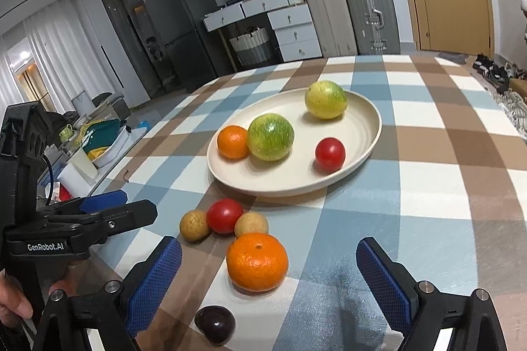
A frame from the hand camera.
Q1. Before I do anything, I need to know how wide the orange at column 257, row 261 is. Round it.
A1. 4 centimetres

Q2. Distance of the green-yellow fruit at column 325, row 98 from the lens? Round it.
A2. 24 centimetres

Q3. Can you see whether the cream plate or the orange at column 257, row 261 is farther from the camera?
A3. The cream plate

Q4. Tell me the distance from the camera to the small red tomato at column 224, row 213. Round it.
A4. 18 centimetres

